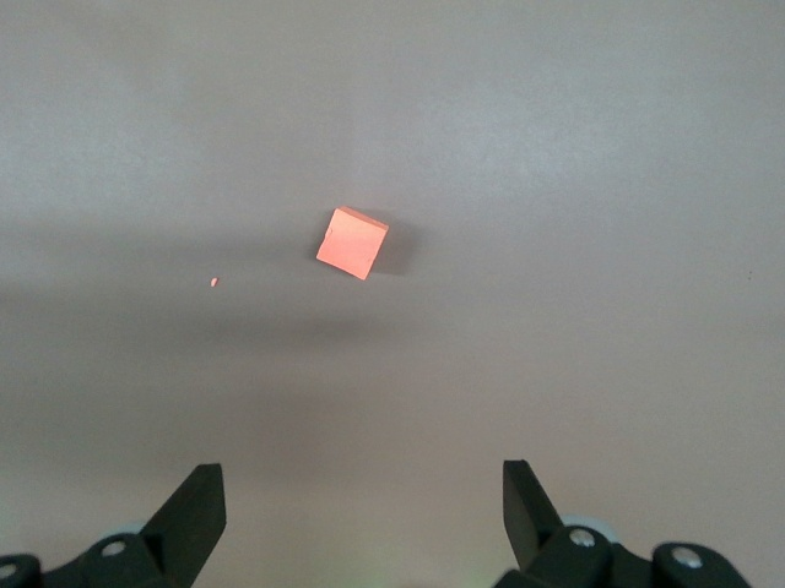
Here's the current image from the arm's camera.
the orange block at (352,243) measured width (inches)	2.5
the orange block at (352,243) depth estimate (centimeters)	52.0
